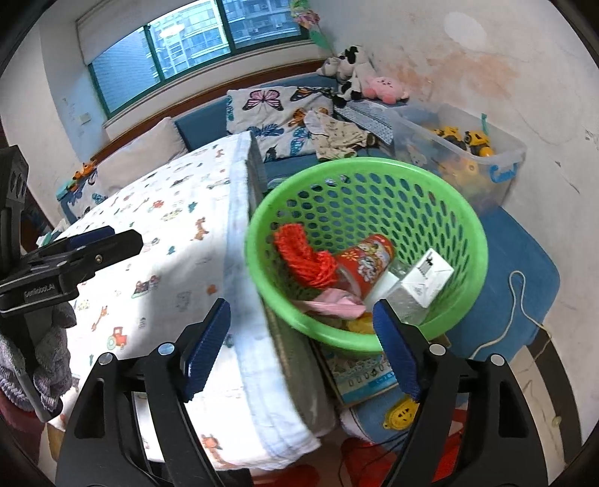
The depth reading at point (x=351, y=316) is 21.4 cm.
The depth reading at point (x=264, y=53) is 142.5 cm.
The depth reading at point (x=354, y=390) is 32.0 cm.
